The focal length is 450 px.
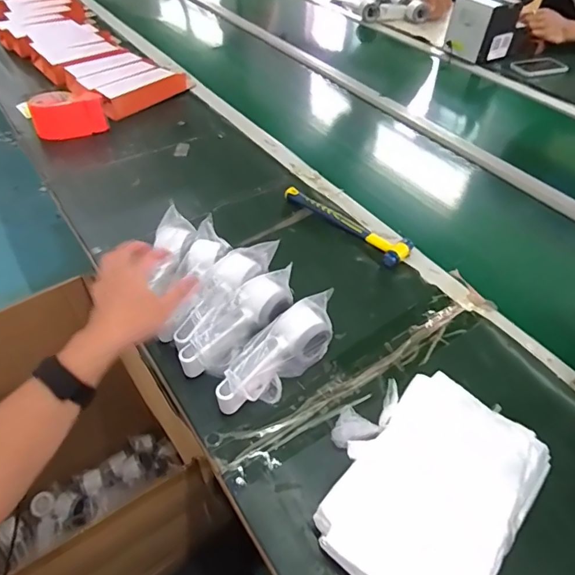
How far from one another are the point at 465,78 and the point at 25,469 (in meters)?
1.388

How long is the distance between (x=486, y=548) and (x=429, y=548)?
51 mm

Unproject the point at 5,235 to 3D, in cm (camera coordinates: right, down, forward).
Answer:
(-116.6, -21.4, 185.8)

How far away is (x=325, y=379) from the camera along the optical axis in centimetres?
57.7

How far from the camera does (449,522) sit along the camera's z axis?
1.426ft

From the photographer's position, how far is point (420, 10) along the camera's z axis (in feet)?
4.799

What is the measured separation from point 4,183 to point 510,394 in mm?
2190

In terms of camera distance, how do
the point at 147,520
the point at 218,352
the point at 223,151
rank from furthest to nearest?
the point at 223,151
the point at 147,520
the point at 218,352

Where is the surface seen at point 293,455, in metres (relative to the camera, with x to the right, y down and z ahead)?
(0.007, 0.187, 0.507)

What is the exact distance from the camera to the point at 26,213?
1925 millimetres

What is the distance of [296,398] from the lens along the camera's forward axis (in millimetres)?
559

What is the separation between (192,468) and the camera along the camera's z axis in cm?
60.6

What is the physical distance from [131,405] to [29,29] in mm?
1045

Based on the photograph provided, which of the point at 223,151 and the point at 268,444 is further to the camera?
the point at 223,151

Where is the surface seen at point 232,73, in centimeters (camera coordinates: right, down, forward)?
(-24.3, -94.1, 197.9)

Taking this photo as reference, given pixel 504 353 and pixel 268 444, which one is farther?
pixel 504 353

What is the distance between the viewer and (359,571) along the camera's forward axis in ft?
1.369

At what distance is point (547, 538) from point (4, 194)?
7.342 feet

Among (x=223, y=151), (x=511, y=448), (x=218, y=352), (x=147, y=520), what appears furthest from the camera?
(x=223, y=151)

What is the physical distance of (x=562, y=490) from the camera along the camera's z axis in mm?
492

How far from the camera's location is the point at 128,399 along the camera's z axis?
3.826 ft

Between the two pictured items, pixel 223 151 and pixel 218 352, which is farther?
pixel 223 151

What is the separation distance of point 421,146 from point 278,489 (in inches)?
72.80
